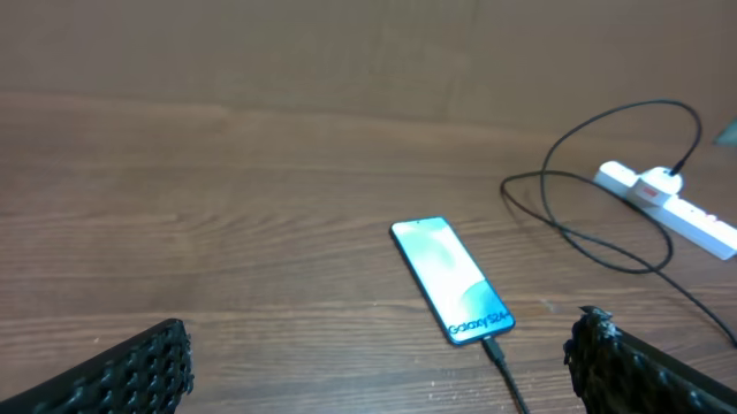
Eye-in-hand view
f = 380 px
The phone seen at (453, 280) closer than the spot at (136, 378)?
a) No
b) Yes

a) No

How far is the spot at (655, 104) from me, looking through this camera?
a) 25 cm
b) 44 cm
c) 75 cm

c) 75 cm

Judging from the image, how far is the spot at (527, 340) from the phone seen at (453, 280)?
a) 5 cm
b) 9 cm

b) 9 cm

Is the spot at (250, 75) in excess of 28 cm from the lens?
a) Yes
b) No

a) Yes

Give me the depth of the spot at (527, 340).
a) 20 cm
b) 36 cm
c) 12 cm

b) 36 cm

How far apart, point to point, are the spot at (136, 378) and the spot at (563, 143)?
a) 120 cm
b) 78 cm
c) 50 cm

b) 78 cm

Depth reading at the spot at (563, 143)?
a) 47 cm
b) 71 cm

b) 71 cm

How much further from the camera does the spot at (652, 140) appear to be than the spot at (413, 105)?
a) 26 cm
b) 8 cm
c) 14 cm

c) 14 cm

